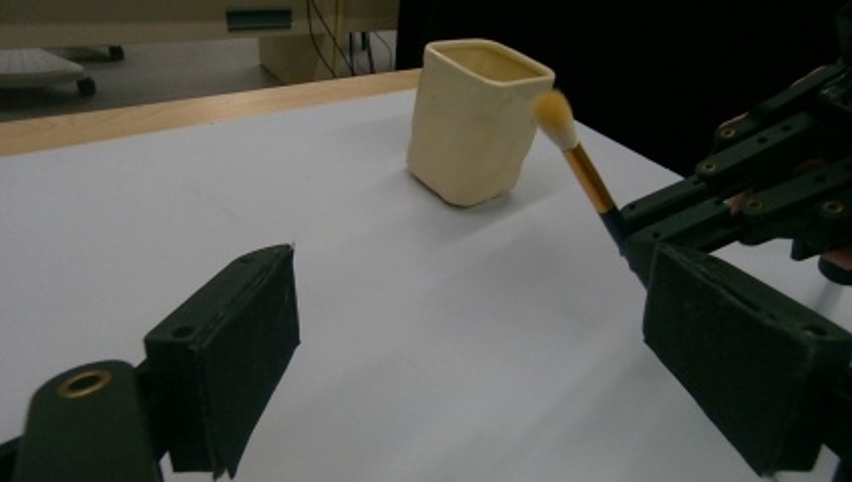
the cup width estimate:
0.094 meters
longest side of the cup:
0.136 meters
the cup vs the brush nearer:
The brush
